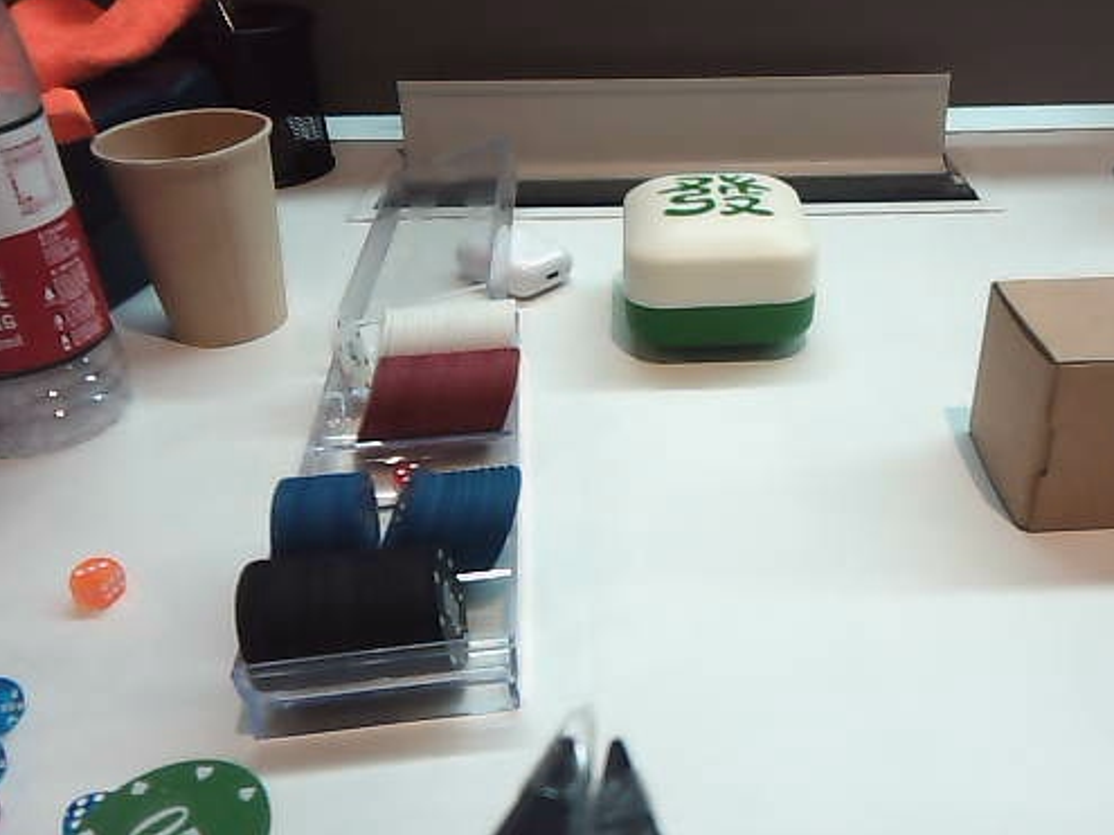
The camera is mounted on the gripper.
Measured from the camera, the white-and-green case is 43.4 cm away.
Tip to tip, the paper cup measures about 11.1 cm.
